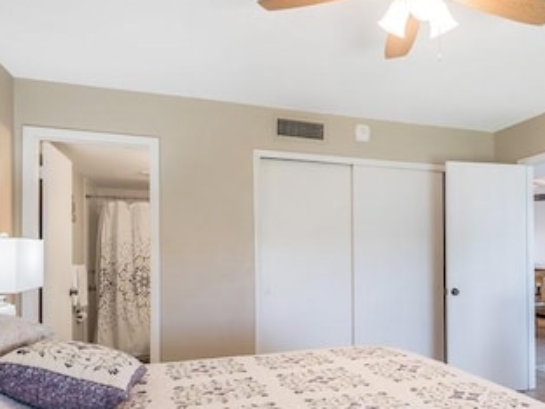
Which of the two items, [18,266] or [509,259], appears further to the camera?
[509,259]

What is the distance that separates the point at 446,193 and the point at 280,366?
2352 millimetres

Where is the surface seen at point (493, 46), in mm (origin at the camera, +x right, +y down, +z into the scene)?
(1211, -859, 2382)

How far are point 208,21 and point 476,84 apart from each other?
5.67 feet

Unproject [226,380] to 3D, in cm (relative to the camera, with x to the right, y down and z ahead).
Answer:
(-17, 68, 176)

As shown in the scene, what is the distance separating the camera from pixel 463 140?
394cm

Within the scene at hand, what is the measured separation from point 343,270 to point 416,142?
4.20 ft

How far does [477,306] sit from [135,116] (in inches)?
117

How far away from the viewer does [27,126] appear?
331cm

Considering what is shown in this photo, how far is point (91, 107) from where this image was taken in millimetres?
3384

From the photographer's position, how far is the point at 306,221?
12.0 feet

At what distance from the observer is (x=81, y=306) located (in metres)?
4.89

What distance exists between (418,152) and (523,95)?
1002mm

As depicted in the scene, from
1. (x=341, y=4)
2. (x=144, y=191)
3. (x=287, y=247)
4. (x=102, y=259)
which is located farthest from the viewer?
(x=144, y=191)

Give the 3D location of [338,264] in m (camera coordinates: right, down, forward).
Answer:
(0.56, 0.50, 3.68)

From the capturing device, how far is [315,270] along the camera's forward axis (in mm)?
3634

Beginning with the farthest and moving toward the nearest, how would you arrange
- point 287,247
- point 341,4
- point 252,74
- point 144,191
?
point 144,191 → point 287,247 → point 252,74 → point 341,4

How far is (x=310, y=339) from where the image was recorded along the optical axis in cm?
355

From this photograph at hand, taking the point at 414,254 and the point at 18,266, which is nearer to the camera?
the point at 18,266

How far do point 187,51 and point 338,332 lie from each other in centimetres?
228

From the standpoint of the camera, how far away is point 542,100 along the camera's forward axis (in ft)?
10.2

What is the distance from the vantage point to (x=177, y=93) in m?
3.46
